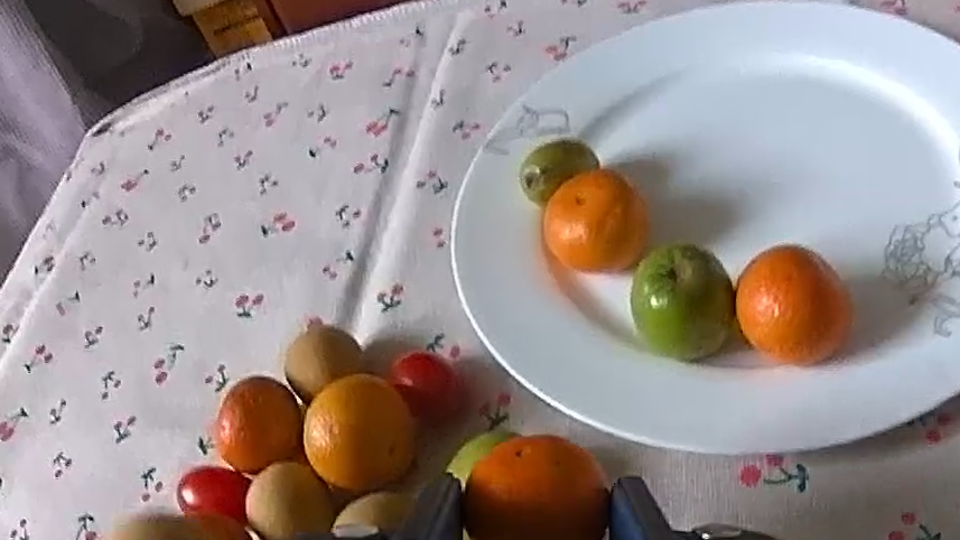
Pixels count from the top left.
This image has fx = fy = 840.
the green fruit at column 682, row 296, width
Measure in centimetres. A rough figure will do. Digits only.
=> 3
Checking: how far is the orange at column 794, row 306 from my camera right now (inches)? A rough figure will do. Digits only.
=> 8
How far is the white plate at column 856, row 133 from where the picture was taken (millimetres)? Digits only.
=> 274
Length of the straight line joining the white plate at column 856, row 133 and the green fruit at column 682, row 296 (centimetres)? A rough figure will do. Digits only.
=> 11
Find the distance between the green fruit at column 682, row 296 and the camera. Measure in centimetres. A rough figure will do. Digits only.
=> 22
